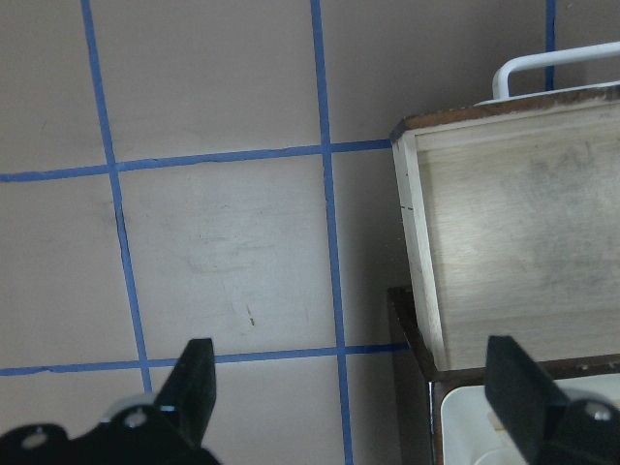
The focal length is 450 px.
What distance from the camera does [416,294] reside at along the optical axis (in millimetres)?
381

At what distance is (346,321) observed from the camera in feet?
1.733

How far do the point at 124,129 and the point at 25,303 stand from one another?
0.242 m

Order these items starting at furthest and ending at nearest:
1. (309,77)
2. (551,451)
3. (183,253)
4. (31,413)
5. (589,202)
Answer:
1. (31,413)
2. (183,253)
3. (309,77)
4. (589,202)
5. (551,451)

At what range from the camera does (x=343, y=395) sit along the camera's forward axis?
1.791 feet

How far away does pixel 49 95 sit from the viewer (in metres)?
0.490

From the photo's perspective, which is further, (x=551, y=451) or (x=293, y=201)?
(x=293, y=201)

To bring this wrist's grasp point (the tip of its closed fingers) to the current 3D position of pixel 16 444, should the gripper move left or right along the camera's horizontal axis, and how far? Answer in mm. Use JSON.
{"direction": "left", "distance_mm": 72}

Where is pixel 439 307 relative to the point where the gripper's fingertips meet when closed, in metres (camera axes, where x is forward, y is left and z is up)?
(0.195, -0.083, -0.021)

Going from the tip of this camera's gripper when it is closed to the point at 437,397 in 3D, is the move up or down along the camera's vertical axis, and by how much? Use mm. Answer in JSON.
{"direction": "down", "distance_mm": 77}

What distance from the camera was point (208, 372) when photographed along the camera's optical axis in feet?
0.452

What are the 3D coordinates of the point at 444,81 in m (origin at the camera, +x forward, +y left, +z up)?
(0.479, -0.133, 0.158)

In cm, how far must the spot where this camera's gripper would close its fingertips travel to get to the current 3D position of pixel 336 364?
39.8

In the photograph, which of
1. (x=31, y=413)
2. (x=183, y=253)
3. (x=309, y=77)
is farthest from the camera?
(x=31, y=413)

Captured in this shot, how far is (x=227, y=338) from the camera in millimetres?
536

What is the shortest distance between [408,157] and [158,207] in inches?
11.93

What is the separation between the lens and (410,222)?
35.9cm

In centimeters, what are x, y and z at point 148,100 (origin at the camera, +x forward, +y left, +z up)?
(48.8, 18.2, 14.1)

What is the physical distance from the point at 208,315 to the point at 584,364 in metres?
0.382

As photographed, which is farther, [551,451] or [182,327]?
[182,327]

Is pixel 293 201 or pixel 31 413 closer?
pixel 293 201

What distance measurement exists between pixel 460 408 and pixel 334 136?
302 mm

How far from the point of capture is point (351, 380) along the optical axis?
542 millimetres

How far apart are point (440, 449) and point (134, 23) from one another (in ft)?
1.611

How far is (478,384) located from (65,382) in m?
0.490

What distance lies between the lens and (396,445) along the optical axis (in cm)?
55.5

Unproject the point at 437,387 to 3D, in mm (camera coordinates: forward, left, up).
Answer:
(313, -83, -109)
